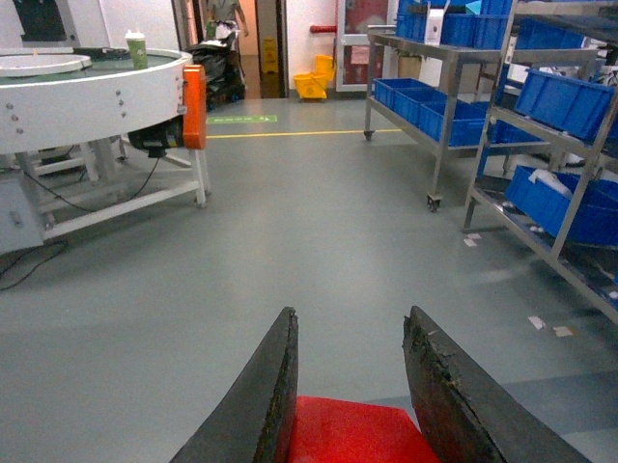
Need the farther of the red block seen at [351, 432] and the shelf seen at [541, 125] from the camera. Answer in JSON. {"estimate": "shelf"}
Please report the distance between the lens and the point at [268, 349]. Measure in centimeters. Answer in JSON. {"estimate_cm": 8}
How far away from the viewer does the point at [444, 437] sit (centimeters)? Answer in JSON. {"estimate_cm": 8}
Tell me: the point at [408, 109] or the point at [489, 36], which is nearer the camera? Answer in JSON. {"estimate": "point at [489, 36]"}
